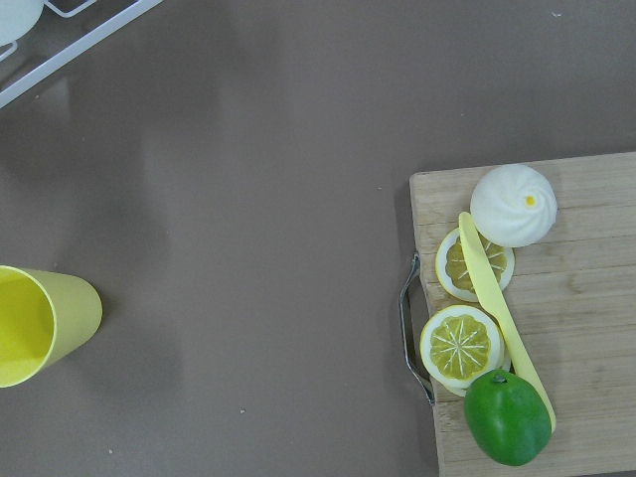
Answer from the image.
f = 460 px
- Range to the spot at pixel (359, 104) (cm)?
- 37.0 centimeters, roughly.
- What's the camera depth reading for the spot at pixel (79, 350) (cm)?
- Depth: 36.1 centimeters.
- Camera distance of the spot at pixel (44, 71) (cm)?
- I'd say 36.9 centimeters.
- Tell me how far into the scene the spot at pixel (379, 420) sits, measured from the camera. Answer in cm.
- Looks like 35.5 centimeters.
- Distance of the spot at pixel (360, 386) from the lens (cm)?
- Looks like 35.7 centimeters.
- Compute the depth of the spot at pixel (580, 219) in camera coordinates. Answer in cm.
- I'd estimate 35.1 centimeters.
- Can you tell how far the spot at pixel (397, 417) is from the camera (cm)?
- Roughly 35.5 centimeters from the viewpoint.
